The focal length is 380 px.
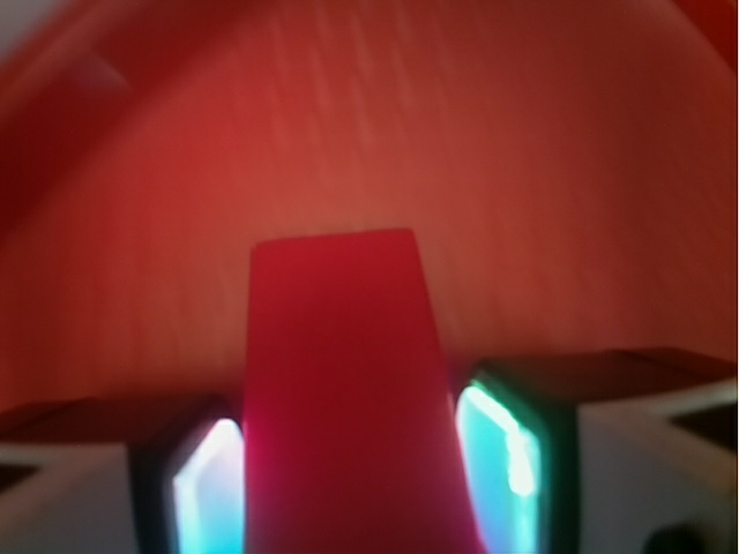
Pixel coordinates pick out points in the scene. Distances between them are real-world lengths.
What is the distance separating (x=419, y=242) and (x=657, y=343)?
55 mm

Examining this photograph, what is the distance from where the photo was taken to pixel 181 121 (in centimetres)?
7.5

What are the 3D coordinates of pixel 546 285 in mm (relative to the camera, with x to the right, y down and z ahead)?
(39, 1, 75)

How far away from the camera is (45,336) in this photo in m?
0.070

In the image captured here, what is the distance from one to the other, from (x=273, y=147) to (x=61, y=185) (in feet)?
0.141

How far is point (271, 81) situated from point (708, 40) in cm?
10.8

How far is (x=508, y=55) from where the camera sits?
80 mm

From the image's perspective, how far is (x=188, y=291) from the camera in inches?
2.85

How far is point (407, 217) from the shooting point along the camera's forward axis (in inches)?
2.98

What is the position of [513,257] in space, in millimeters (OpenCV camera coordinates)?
(33, -5, 76)

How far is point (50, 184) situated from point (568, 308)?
10.7cm

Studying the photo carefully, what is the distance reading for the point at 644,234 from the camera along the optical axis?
7.7 centimetres

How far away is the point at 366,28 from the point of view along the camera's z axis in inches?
3.13

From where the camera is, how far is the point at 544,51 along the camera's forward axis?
8.0 cm

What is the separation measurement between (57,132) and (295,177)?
0.049m

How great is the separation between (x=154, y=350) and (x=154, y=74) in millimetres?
56

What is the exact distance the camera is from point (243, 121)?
7.6 cm

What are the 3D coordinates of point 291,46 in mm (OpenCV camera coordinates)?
(-13, -50, 78)
